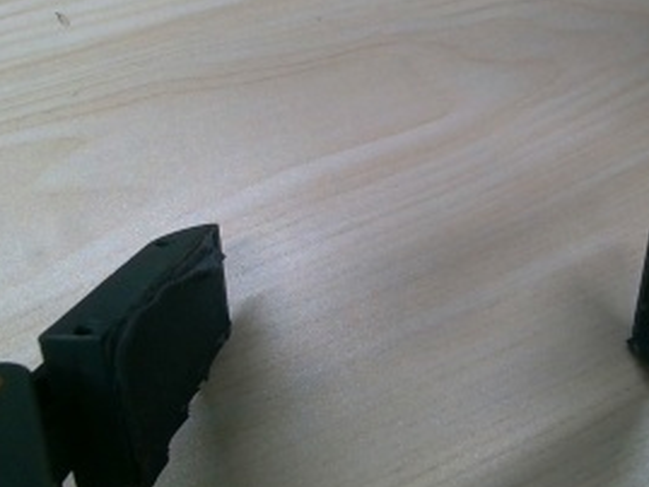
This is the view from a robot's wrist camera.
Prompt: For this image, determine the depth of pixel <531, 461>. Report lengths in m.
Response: 0.089 meters, roughly.

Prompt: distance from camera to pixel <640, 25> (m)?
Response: 0.133 meters, roughly.

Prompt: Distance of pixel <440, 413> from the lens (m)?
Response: It's roughly 0.094 meters from the lens.

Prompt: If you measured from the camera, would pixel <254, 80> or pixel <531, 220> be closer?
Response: Pixel <531, 220> is closest.

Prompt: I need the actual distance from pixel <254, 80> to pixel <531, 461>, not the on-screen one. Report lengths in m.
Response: Best guess: 0.108 meters.

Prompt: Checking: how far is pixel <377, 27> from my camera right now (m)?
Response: Estimated at 0.141 meters.

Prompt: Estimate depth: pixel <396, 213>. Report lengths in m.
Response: 0.114 meters or so.

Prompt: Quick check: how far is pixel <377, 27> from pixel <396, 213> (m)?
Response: Somewhere around 0.059 meters.

